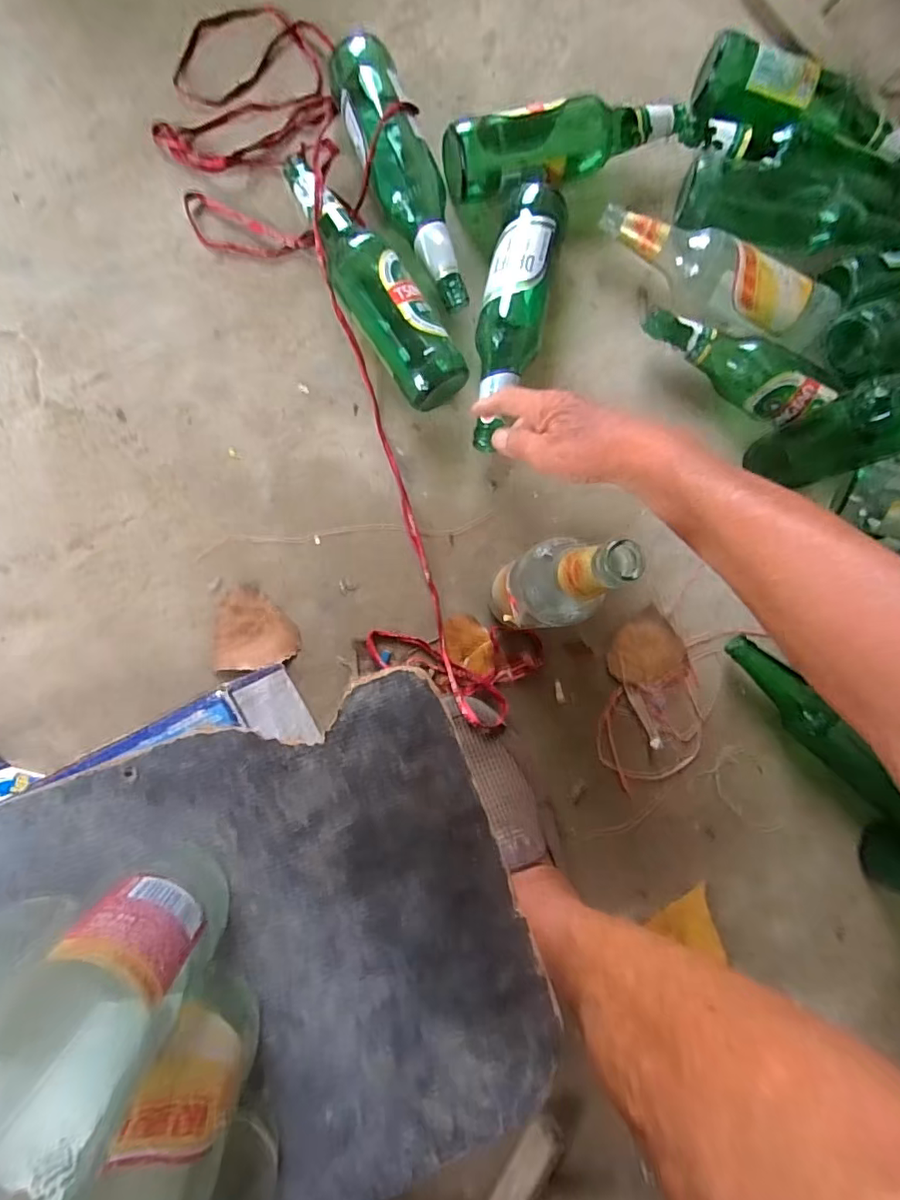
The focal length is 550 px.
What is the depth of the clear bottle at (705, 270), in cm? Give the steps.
Endpoints: (599, 225), (836, 320)
Real size ≈ 27.3 cm
Apparent size = √((836 − 599)² + (320 − 225)²) = 255 px
Distance = focal length × real size / apparent size = 550 × 27.3 / 255 = 58.9 cm
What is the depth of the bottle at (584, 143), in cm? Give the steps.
Endpoints: (442, 168), (690, 116)
Real size ≈ 26.8 cm
Apparent size = √((690 − 442)² + (168 − 116)²) = 253 px
Distance = focal length × real size / apparent size = 550 × 26.8 / 253 = 58.3 cm
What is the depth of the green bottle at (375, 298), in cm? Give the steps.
Endpoints: (290, 157), (452, 398)
Real size ≈ 28.6 cm
Apparent size = √((452 − 290)² + (398 − 157)²) = 290 px
Distance = focal length × real size / apparent size = 550 × 28.6 / 290 = 54.2 cm
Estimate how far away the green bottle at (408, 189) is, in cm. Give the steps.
Endpoints: (344, 36), (459, 309)
Real size ≈ 29.9 cm
Apparent size = √((459 − 344)² + (309 − 36)²) = 296 px
Distance = focal length × real size / apparent size = 550 × 29.9 / 296 = 55.6 cm
